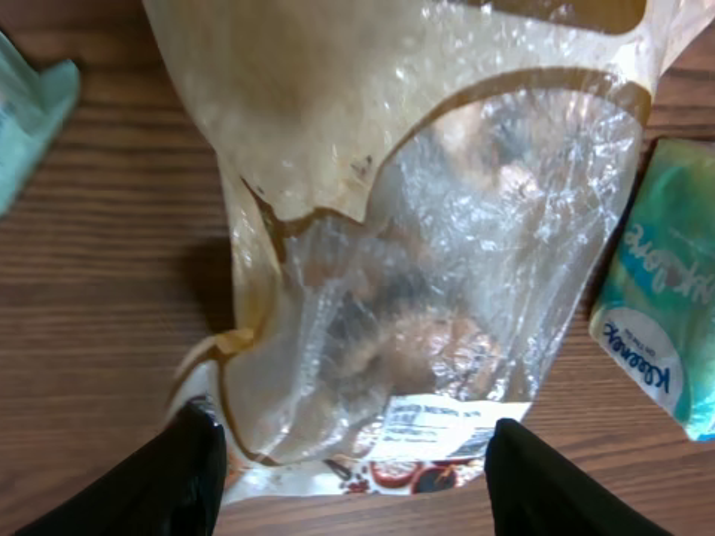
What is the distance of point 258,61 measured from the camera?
10.1cm

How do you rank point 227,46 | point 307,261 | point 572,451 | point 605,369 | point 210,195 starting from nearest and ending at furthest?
point 227,46 → point 307,261 → point 210,195 → point 605,369 → point 572,451

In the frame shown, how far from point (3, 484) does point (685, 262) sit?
0.884 feet

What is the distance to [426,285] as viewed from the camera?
12.9 cm

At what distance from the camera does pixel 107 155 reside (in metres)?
0.137

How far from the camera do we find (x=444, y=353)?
14.0cm

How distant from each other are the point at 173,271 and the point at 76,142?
4.8 centimetres

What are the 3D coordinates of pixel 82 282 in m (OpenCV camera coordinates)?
(-0.090, 0.005, 0.157)

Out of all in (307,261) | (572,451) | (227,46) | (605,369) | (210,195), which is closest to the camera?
(227,46)

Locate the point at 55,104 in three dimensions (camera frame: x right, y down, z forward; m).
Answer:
(-0.076, -0.041, 0.119)

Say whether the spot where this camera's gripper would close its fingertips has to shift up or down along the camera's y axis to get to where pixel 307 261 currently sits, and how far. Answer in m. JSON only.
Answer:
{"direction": "up", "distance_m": 0.036}

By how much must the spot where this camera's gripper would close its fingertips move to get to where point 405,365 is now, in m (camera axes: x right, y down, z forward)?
(0.016, -0.006, 0.046)

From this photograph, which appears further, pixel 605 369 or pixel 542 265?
pixel 605 369

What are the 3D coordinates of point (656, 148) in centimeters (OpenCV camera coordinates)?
(9.2, -3.7, 15.0)

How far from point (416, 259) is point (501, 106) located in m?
0.041

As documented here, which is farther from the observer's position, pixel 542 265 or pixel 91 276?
pixel 91 276

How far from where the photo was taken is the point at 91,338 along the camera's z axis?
0.168 metres

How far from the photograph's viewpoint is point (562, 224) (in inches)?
4.74

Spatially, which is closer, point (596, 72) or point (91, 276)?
point (596, 72)

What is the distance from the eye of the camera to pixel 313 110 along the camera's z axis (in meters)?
0.105

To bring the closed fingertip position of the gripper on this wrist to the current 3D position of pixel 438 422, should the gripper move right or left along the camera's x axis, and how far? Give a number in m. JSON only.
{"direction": "right", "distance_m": 0.027}

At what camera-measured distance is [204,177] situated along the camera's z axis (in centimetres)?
14.3

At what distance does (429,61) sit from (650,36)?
1.86 inches

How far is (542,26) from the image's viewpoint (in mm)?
99

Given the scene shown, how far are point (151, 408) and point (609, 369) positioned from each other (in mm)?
186

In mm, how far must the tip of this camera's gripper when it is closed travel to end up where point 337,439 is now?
56

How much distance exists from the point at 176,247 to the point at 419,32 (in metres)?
0.098
